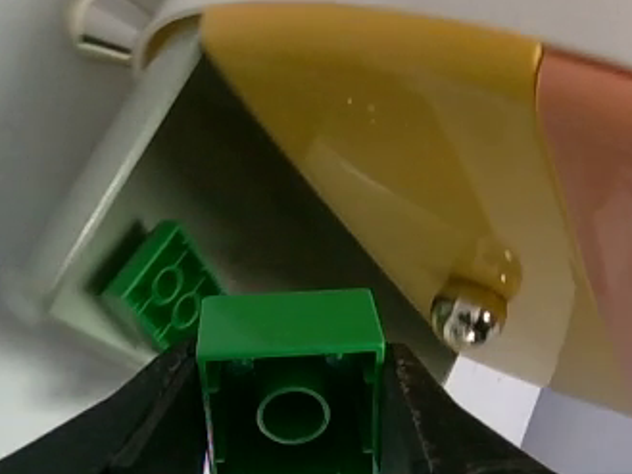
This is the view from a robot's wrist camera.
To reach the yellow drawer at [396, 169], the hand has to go right.
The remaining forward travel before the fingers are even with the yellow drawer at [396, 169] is 4.9 centimetres.
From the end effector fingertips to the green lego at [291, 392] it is 1.9 centimetres.
